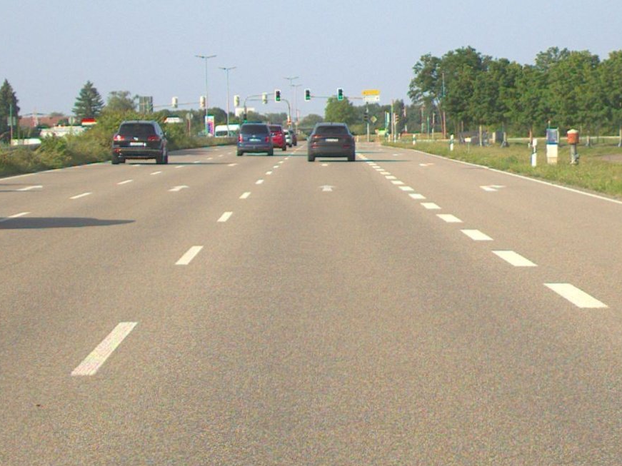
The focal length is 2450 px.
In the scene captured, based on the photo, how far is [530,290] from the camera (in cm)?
2293

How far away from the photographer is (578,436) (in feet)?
39.7

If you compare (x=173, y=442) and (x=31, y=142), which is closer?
(x=173, y=442)

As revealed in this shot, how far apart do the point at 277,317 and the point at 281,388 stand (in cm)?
514

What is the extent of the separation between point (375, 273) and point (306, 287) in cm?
204

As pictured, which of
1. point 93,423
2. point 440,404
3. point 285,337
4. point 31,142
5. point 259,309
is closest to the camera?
point 93,423

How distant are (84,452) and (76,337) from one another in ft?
20.1

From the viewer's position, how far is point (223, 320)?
1943cm

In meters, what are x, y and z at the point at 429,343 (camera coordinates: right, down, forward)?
(0.84, 0.78, 17.39)

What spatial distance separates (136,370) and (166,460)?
13.2 ft

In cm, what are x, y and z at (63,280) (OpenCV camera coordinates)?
(-246, 46, 2446)

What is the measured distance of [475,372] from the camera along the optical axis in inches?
599

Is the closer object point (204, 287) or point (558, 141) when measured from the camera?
point (204, 287)

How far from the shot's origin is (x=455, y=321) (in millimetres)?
19171

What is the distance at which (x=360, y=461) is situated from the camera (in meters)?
11.3

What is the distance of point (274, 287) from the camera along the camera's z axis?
76.9ft

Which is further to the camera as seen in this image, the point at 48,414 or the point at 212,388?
the point at 212,388

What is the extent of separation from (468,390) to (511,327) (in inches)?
178

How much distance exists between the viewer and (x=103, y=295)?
22.0 m

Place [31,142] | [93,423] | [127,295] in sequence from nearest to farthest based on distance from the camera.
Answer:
[93,423] → [127,295] → [31,142]

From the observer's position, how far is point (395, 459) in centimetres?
1133

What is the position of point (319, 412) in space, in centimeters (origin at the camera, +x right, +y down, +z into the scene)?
(5, 96, 1318)

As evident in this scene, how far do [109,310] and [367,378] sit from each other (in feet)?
18.1
